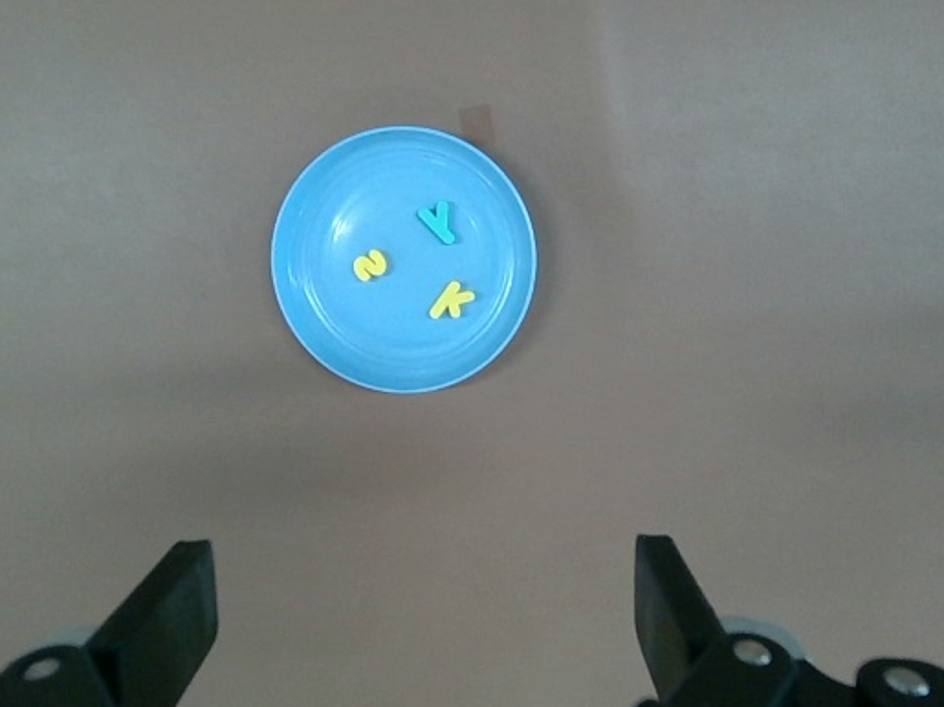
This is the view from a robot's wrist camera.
Q1. how much distance between gripper fingers and the blue plate @ (330,202)
A: 16.0 in B: 34.4 in
A1. A

